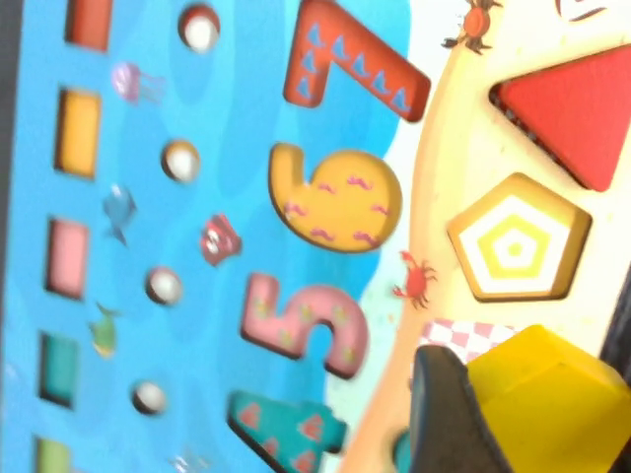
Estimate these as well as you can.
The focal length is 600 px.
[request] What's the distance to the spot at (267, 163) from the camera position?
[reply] about 16.8 centimetres
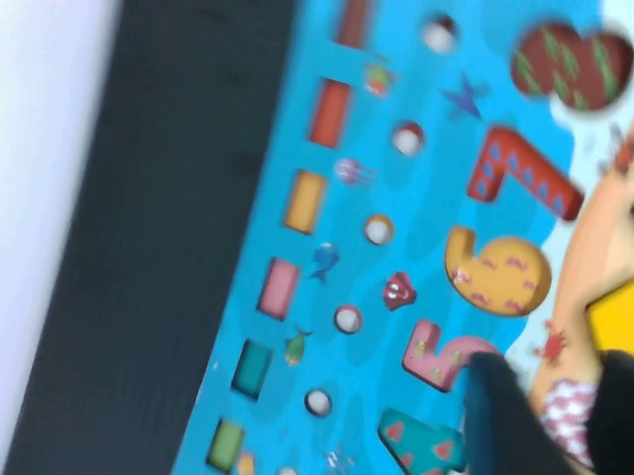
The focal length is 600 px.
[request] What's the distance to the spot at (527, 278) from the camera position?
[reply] about 21.9 centimetres
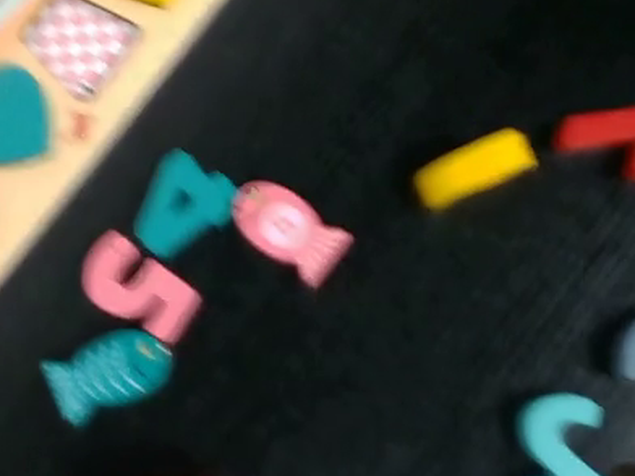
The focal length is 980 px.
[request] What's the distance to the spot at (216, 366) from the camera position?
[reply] about 34.5 centimetres
